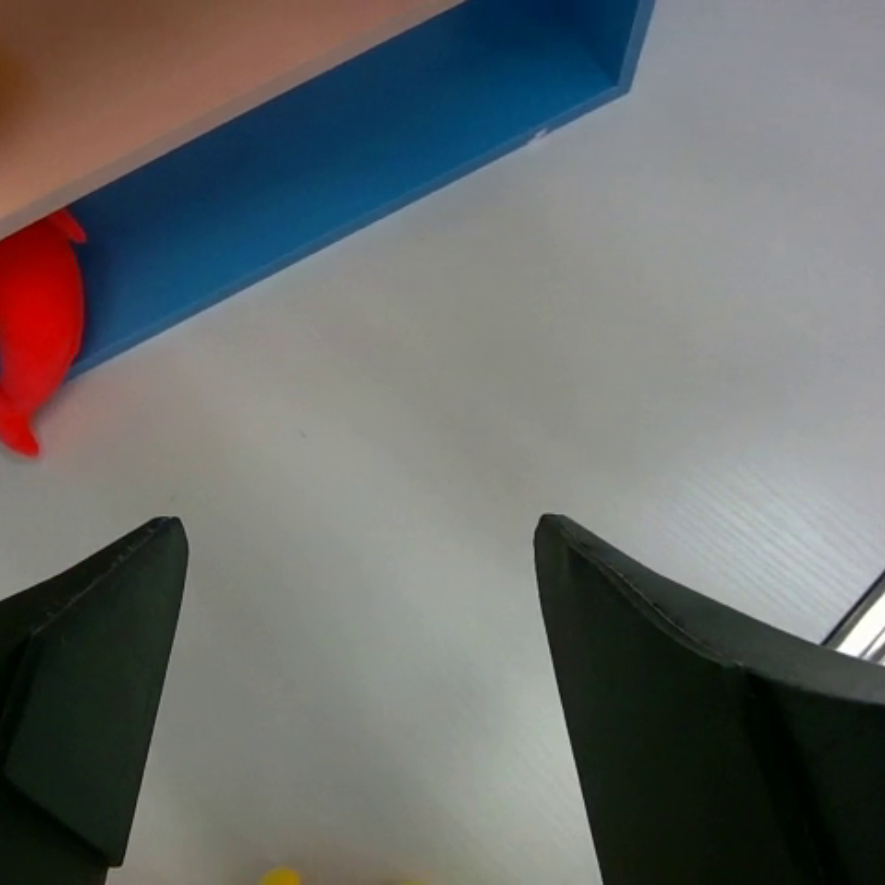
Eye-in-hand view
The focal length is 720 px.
Hit the red toy from its left side, as seen in the image: would it move toward the picture's middle?
yes

Which half of the photo could you skip when looking for the red toy, right or left?
right

